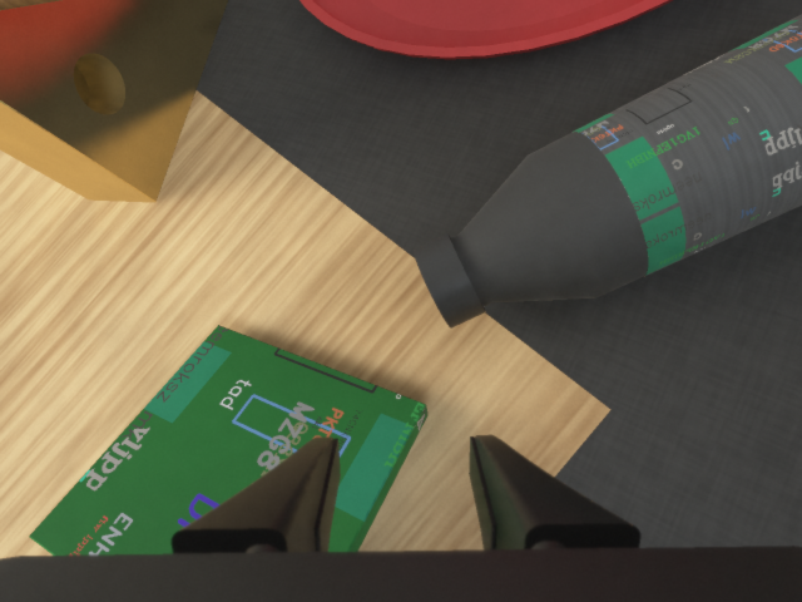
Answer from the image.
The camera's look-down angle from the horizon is 64°.
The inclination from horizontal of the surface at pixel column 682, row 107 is 13°.
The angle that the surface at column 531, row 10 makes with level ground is 0°.
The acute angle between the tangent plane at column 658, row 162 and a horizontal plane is 15°.
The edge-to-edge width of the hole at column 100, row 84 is 0.03 m.
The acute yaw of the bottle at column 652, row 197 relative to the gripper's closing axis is 20°.
